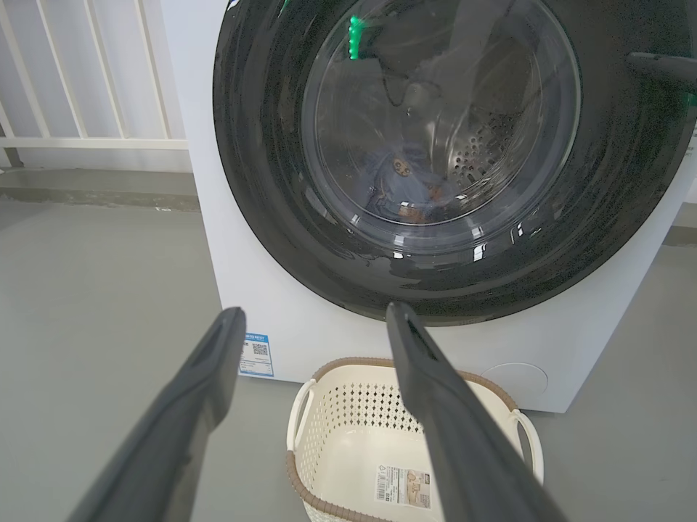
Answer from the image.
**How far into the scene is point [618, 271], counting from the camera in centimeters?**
43.2 cm

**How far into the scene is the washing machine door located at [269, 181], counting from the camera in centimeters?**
40.2 cm

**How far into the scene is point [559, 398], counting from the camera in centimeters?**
56.4 cm

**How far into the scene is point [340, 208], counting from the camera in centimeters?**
45.3 cm

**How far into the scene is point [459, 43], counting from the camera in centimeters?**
34.6 cm

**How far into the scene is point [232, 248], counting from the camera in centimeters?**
48.1 cm

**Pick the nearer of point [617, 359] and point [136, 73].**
Point [617, 359]

